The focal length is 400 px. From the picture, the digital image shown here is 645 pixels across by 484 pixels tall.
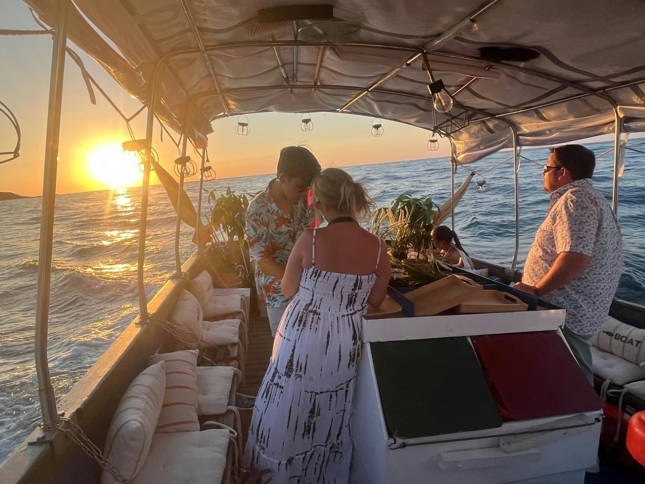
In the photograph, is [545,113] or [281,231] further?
[545,113]

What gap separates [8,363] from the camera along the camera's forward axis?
21.4ft

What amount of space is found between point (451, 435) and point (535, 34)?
7.16 ft

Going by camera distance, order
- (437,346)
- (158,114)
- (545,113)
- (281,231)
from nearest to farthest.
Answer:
(437,346) → (281,231) → (158,114) → (545,113)

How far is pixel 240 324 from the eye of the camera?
3.65 m

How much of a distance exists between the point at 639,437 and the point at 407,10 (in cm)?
214

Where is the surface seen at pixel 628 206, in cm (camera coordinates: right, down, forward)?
(1145, -132, 1485)

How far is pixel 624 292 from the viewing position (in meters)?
7.73

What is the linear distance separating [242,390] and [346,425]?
164 cm

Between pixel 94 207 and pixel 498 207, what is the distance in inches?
1754

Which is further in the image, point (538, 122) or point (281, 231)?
point (538, 122)

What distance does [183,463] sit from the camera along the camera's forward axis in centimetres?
168

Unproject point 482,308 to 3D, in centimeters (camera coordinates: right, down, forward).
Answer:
(66, 28, 164)

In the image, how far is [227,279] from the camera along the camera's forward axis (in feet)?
18.1

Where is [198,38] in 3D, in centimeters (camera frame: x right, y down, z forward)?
(-74, -122, 240)

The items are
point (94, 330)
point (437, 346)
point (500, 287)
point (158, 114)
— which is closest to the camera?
point (437, 346)

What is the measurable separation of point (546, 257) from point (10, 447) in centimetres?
416

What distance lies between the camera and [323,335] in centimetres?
171

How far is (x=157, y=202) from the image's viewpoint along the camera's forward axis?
43.9m

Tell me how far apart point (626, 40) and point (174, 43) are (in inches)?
103

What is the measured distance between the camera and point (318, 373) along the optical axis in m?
1.75

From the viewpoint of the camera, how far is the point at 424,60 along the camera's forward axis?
8.89 feet
